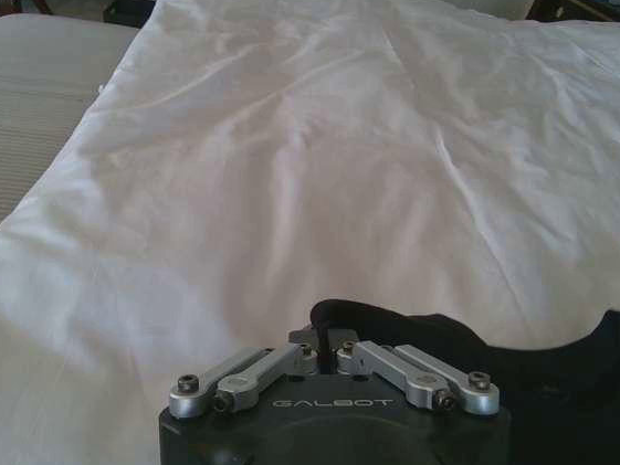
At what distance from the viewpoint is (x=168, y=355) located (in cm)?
28.0

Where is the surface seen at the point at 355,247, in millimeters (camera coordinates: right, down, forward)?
(41, 14, 400)

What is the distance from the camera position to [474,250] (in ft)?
1.387

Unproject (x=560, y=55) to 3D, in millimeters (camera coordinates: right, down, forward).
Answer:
(594, -420, 1051)

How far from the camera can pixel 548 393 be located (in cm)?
30.9

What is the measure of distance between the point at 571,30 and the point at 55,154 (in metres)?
1.334

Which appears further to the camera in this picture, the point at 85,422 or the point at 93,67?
the point at 93,67

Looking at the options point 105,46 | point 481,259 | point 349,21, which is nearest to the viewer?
point 481,259

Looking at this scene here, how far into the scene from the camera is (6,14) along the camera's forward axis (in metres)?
1.078

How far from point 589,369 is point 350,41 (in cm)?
65.3

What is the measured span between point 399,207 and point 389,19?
67.1 cm

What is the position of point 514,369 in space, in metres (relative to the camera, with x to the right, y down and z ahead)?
(0.149, 0.100, 0.320)

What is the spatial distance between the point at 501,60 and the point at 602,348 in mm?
746

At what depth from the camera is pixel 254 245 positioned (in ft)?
1.217

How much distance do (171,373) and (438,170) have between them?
1.243 feet

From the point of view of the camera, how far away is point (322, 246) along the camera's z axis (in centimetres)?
39.0

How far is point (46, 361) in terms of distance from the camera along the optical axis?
25.5 centimetres

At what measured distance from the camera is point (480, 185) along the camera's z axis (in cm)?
50.9

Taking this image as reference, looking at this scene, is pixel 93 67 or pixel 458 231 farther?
pixel 93 67

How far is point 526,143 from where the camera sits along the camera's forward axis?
24.40 inches

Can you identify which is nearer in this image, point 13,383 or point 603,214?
point 13,383

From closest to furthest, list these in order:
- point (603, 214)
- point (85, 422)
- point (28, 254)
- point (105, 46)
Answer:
point (85, 422) → point (28, 254) → point (603, 214) → point (105, 46)

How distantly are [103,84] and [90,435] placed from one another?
2.671 feet
